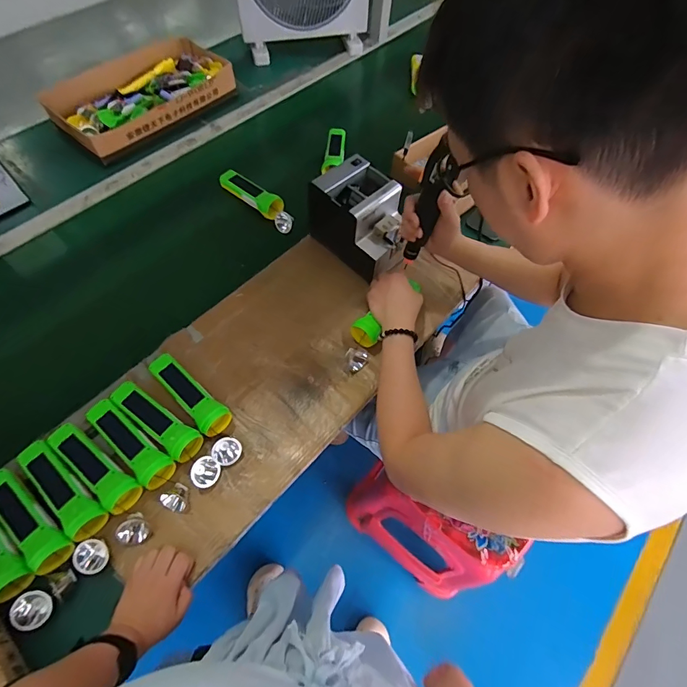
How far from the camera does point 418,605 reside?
47.93 inches

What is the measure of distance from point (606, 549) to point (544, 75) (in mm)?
1476

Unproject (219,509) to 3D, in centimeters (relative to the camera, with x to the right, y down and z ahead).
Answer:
(-18.5, 24.7, 60.2)

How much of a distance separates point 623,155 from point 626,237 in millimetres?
73

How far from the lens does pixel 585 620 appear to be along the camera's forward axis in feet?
3.905

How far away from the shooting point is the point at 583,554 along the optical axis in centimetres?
128.8

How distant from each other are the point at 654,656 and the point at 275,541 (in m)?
1.520

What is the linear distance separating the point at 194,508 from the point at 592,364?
1.806 feet

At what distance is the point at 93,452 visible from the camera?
1.951 feet

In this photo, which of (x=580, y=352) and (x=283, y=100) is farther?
(x=283, y=100)

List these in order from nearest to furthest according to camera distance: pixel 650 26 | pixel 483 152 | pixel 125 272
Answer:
pixel 650 26
pixel 483 152
pixel 125 272

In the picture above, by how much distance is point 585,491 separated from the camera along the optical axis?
30.5 cm

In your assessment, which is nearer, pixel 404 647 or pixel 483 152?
pixel 483 152

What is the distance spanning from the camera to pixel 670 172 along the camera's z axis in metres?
0.272

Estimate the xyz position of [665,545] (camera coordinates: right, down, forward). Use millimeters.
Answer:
(945, 593, 1184)

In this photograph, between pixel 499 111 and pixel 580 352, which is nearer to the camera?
pixel 499 111

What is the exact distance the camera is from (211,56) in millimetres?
1032

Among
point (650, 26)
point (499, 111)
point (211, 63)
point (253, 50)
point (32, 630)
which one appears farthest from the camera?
point (253, 50)

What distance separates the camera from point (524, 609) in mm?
1268

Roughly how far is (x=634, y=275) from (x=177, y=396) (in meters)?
0.609

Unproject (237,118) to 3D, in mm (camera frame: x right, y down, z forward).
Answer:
(-270, -575, 1032)

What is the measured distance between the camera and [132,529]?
1.860ft

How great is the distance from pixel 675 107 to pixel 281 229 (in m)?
0.704
